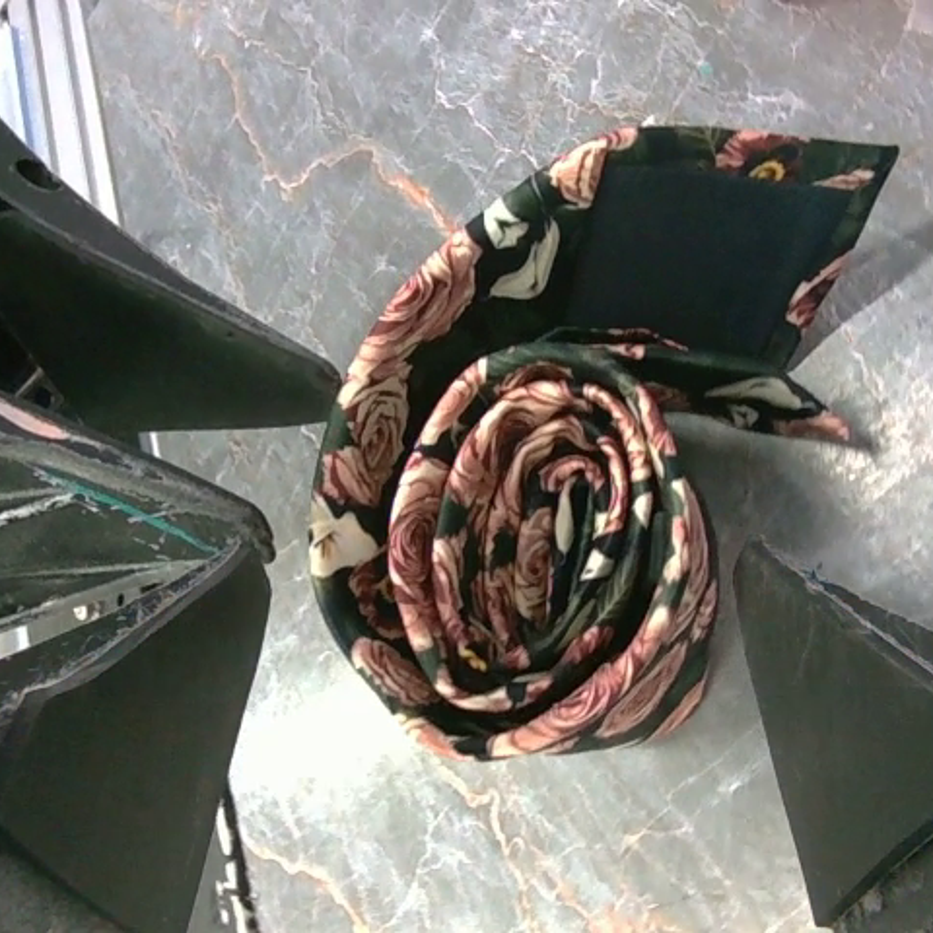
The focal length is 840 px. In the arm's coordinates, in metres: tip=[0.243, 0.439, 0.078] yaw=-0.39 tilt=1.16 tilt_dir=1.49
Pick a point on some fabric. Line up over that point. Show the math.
Fabric: pixel (514, 578)
Spot straight below the gripper: (551, 568)
Offset right in the picture ≈ -0.007 m
Offset up in the picture ≈ -0.002 m
Picture right, in the arm's axes = (cos(yaw), sin(yaw)) = (cos(-0.39), sin(-0.39)) = (0.925, -0.380)
Picture up, in the arm's axes = (-sin(yaw), cos(yaw)) = (0.380, 0.925)
Move = offset right × picture right + offset up × picture up = -0.007 × (0.925, -0.380) + (-0.002) × (0.380, 0.925) = (-0.007, 0.001) m
Target = tip + move = (0.243, 0.439) + (-0.007, 0.001) = (0.236, 0.440) m
Distance to move = √((-0.007)² + 0.001²) = 0.007 m
Lined up to begin with (within 0.02 m)? 0.007 < 0.02, so yes
